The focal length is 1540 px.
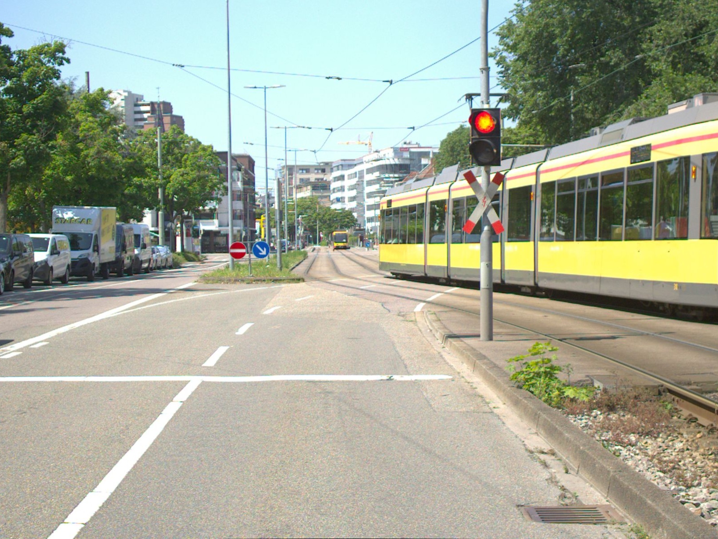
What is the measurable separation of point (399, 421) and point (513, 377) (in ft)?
8.68

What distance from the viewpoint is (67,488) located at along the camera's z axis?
940 centimetres

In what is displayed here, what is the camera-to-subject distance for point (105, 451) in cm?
1097

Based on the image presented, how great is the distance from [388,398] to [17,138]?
48.3m

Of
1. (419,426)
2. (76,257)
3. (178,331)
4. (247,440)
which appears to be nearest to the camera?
(247,440)

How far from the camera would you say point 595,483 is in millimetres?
9813

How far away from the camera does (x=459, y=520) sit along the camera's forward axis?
27.9 feet

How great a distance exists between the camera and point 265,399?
578 inches

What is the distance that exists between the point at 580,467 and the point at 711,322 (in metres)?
14.2

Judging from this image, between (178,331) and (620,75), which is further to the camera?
(620,75)

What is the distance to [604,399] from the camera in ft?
44.2

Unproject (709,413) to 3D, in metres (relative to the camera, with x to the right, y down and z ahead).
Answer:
(2.93, 1.19, 12.90)

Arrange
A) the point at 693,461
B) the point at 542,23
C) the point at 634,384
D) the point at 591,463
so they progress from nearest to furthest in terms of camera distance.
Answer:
the point at 591,463 → the point at 693,461 → the point at 634,384 → the point at 542,23

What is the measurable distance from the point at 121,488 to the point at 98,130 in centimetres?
6355

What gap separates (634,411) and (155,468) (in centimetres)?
503

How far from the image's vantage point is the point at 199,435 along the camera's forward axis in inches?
473

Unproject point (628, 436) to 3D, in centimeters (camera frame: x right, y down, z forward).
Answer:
(199, 123, 1142)

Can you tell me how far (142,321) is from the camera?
91.6ft

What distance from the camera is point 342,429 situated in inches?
487

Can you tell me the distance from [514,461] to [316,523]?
9.22 feet

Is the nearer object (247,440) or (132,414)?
(247,440)

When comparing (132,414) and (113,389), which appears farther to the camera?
(113,389)

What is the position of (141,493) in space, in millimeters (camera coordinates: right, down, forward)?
(-1302, 1331, 9179)
